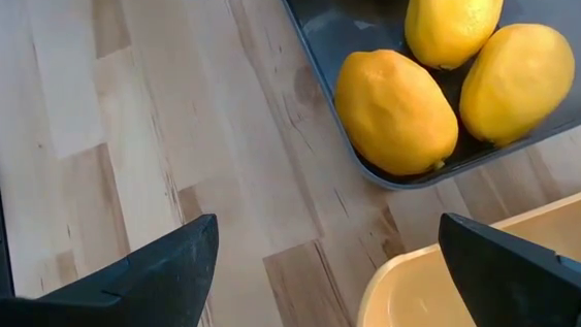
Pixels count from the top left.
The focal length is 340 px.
Q1. Looking at this photo, is the surface at (325, 257) farther from the camera than the surface at (114, 281)?
(a) No
(b) Yes
A1. (b) Yes

Q2. how far between the surface at (9, 98) and the surface at (214, 139)
(a) 7.2 in
(b) 10.8 in
A2. (a) 7.2 in

Q3. Which is at a greater distance from the camera, the surface at (238, 282) or the surface at (379, 292)?
(a) the surface at (379, 292)
(b) the surface at (238, 282)
A3. (b) the surface at (238, 282)

Q4. How far from the camera would you say the surface at (300, 227) is?
(a) 8.6 in
(b) 4.9 in
A4. (a) 8.6 in

Q5. Can you tell how far the surface at (214, 139) is from the camera?
(a) 9.5 in
(b) 6.5 in
(c) 20.3 in
(d) 13.9 in
A5. (a) 9.5 in

Q6. How far away does the surface at (9, 98) sit from the point where this was shot?
(a) 11.1 in
(b) 18.8 in
A6. (a) 11.1 in

